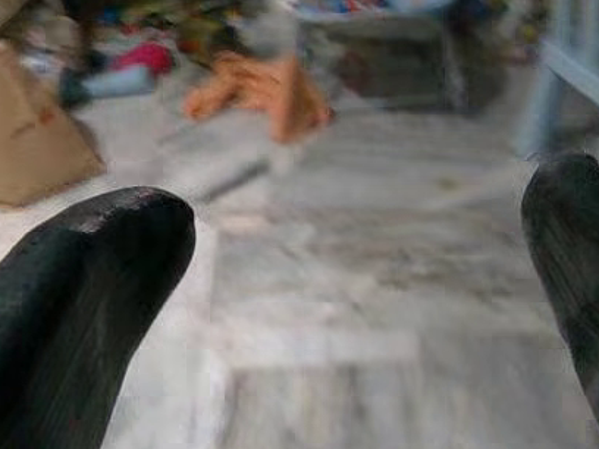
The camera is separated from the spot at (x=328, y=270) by 115.9 centimetres.
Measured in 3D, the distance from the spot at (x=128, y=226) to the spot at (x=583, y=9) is 121.6 centimetres.
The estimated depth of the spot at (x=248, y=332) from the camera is 107.2 centimetres.
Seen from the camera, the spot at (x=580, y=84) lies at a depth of 111.7 centimetres.
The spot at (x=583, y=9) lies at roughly 108.9 centimetres from the camera.
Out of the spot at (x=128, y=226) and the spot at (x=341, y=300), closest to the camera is the spot at (x=128, y=226).
